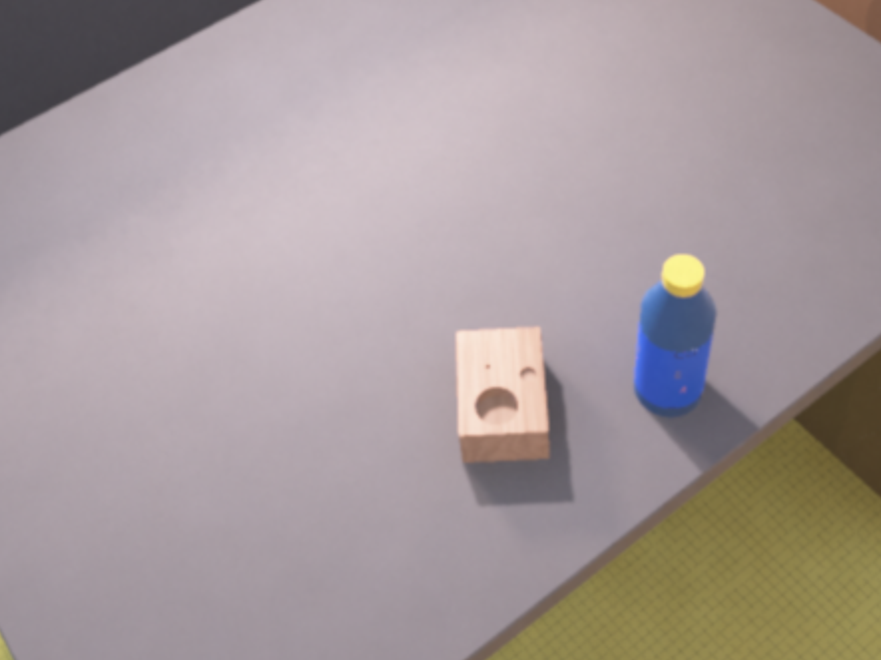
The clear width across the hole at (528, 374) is 14 millimeters.
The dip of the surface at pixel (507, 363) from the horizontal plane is 0 deg.
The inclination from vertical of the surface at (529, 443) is 0 deg.
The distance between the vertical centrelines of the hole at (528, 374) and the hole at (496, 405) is 40 millimeters.
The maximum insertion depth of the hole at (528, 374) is 4 millimeters.
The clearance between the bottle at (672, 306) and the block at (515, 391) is 78 millimeters.
